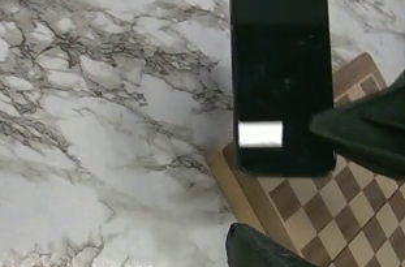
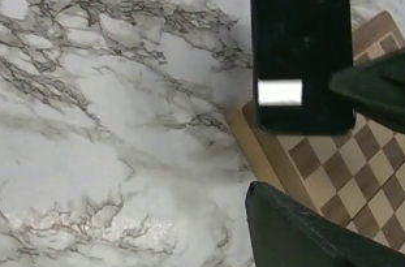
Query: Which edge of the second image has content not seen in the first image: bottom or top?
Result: Bottom
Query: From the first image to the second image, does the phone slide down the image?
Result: No
